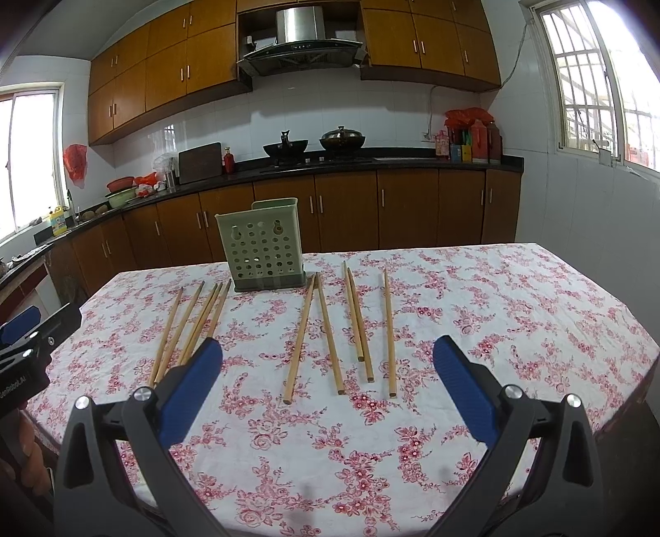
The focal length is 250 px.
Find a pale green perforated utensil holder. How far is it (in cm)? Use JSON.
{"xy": [260, 237], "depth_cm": 38.9}
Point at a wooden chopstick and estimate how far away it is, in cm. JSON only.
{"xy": [287, 397], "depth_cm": 22.7}
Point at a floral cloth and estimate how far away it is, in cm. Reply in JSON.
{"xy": [367, 463], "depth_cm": 16.1}
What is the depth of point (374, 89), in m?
1.641
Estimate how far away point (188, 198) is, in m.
1.434
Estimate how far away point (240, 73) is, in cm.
130.8
